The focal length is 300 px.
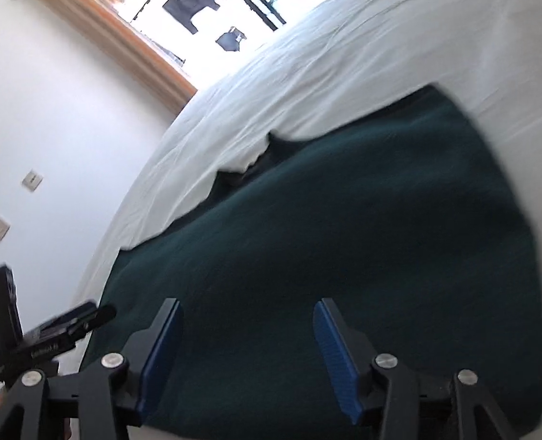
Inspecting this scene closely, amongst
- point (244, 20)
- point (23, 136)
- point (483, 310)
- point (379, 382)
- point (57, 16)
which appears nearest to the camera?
point (379, 382)

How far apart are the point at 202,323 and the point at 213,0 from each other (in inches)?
149.85

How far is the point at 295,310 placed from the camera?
18.6 cm

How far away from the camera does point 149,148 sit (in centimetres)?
197.7

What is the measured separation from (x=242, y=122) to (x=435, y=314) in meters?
0.498

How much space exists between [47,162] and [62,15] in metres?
1.509

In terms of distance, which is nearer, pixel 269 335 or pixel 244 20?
pixel 269 335

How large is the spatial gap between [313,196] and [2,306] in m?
0.347

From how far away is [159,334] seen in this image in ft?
0.291

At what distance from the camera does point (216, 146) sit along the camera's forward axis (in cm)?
55.8

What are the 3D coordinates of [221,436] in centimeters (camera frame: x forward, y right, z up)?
(15.6, -3.0, -14.4)

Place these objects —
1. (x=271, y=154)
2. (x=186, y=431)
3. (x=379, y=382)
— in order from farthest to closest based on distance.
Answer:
(x=271, y=154), (x=186, y=431), (x=379, y=382)

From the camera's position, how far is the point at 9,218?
1.024 m

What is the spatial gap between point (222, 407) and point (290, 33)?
111.5 cm

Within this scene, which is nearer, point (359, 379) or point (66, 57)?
point (359, 379)

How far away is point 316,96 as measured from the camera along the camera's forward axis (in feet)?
1.284

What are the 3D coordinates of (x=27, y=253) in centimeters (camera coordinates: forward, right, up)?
(105.6, -116.5, -15.4)

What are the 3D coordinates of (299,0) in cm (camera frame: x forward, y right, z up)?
(272.0, 39.3, 254.4)

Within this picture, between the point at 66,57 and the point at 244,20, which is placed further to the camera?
the point at 244,20

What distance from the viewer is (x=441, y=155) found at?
17.6 centimetres

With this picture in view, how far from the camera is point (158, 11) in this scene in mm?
2801

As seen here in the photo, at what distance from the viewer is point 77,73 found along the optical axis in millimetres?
1600

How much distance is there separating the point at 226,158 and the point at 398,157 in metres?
0.320
